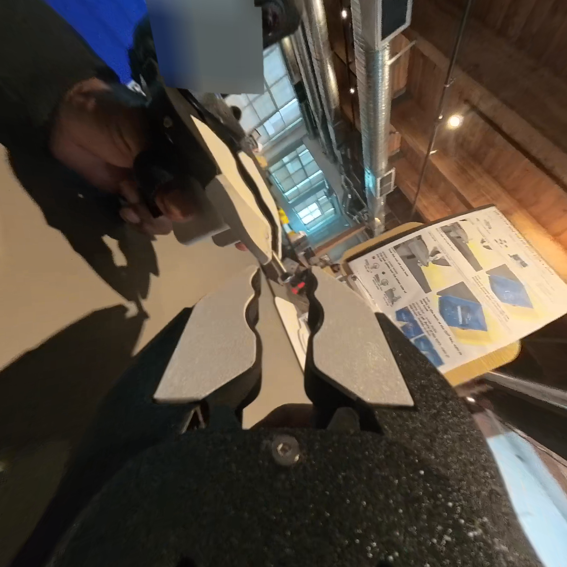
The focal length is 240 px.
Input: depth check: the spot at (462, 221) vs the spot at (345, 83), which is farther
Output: That's the spot at (345, 83).
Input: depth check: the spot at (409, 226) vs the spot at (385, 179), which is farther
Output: That's the spot at (385, 179).
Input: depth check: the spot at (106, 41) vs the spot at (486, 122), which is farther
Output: That's the spot at (486, 122).
